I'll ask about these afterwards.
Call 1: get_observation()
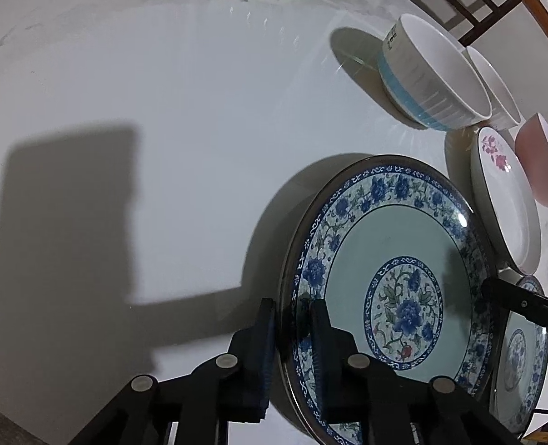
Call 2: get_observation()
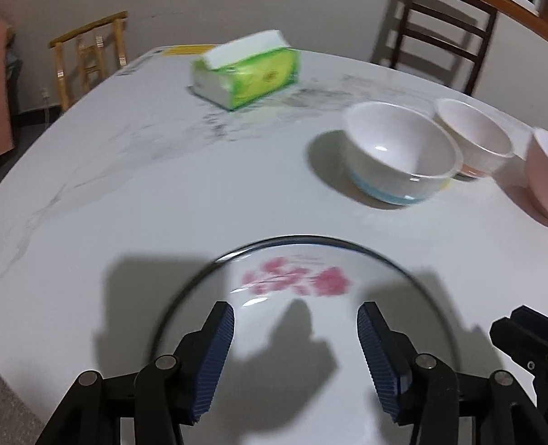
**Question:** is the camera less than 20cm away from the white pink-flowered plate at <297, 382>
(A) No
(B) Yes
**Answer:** B

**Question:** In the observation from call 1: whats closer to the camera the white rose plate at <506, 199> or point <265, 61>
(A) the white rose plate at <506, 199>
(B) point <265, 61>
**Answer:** B

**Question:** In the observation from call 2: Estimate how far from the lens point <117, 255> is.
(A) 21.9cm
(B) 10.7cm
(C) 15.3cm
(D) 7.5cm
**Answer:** A

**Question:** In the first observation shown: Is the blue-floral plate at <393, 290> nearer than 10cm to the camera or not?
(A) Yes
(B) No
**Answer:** B

